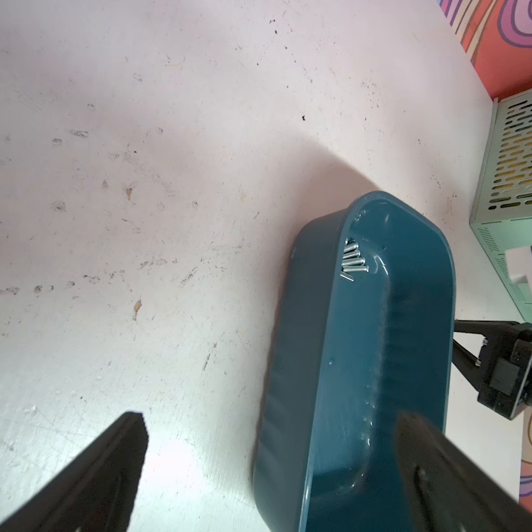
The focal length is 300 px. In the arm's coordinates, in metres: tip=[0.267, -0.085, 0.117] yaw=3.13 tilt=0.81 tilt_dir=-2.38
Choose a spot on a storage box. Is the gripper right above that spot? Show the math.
Storage box: at (348, 369)
Where the gripper would land: (161, 360)
Offset right in the picture ≈ 0.174 m
Offset up in the picture ≈ -0.033 m
Picture right, in the arm's axes = (cos(yaw), sin(yaw)) = (cos(3.13), sin(3.13)) = (-1.000, 0.012)
Picture up, in the arm's axes = (-sin(yaw), cos(yaw)) = (-0.012, -1.000)
Move = offset right * picture right + offset up * picture up = 0.174 * (-1.000, 0.012) + (-0.033) * (-0.012, -1.000) = (-0.174, 0.035) m
Goal = tip + move = (0.267, -0.085) + (-0.174, 0.035) = (0.093, -0.050) m
Length of the move = sqrt((-0.174)^2 + 0.035^2) = 0.177 m
Lined up (within 0.02 m)? 0.177 >= 0.02, so no
